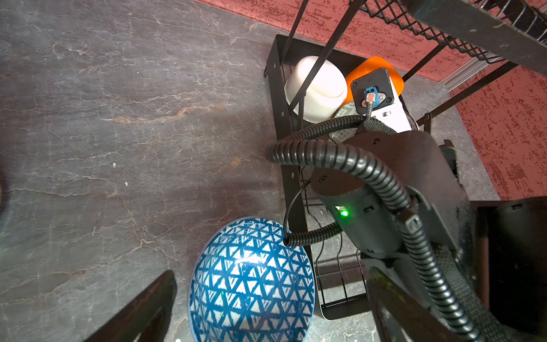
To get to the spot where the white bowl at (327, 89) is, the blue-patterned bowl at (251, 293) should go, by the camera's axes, 113 mm right, 239 mm up and 133 mm forward.
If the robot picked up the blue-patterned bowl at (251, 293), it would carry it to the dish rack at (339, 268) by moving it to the right in the frame.
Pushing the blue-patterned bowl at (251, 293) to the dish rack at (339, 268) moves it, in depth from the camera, farther
